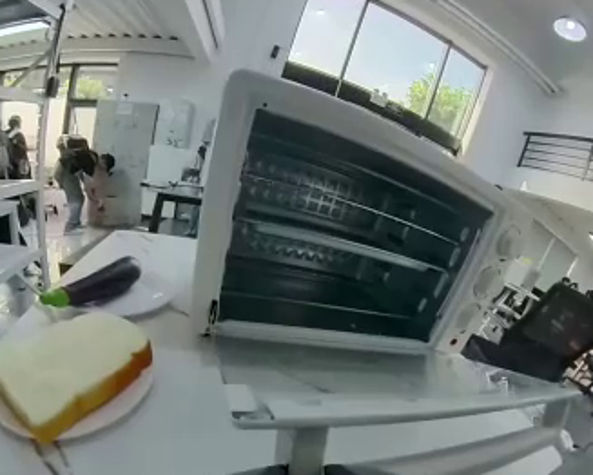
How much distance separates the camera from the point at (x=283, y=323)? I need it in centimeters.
Estimated at 31.5 centimeters.
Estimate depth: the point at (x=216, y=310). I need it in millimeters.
I'd estimate 275 millimeters.
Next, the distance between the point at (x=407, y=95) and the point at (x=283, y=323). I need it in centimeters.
About 565.0 centimeters.
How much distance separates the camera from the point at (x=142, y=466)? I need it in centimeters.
It's about 12.7 centimeters away.
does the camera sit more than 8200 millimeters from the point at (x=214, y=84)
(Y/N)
N
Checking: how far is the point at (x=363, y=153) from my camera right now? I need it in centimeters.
It's about 28.0 centimeters away.
